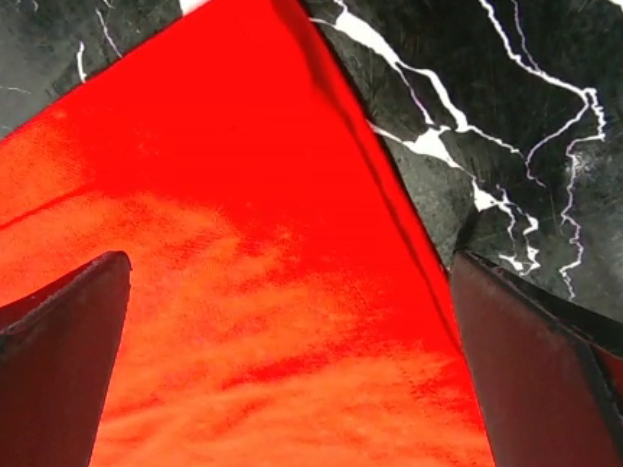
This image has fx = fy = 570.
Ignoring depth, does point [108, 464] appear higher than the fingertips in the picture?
No.
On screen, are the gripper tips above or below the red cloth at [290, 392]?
Above.
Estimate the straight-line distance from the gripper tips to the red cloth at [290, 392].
7.3 centimeters.
